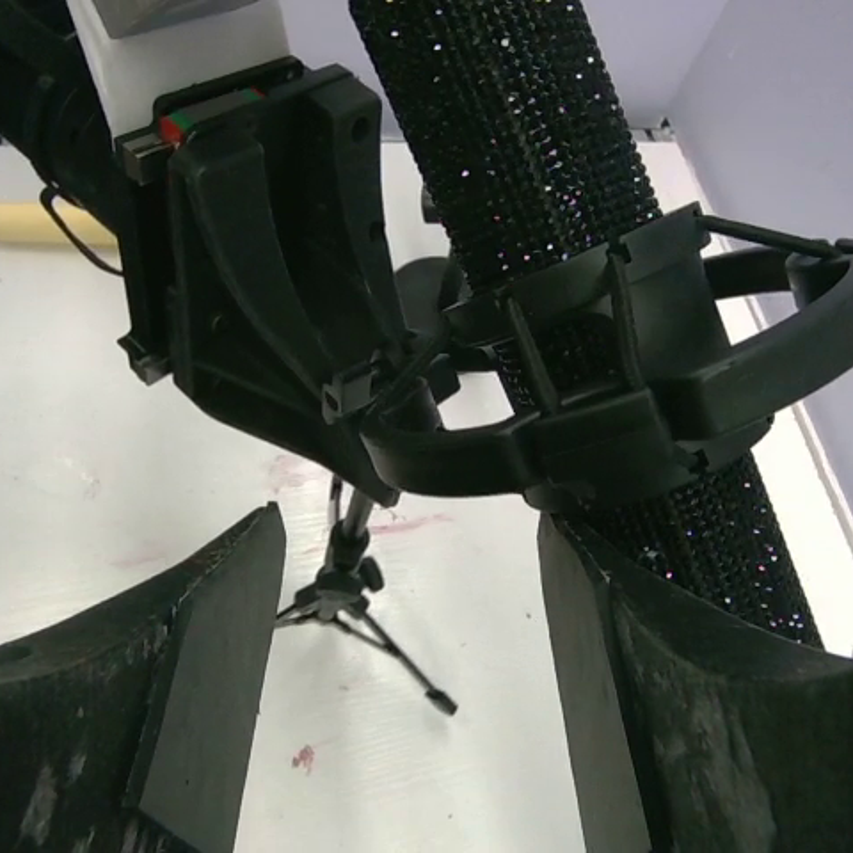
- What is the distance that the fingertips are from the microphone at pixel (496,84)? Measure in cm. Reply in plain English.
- Straight-line range from the fingertips to the microphone at pixel (496,84): 8.7 cm.
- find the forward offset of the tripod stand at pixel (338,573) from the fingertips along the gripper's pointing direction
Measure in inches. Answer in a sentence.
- Depth-wise, along the approach, the tripod stand at pixel (338,573) lies in front of the fingers by 3.2 in.
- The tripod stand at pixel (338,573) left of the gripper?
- yes
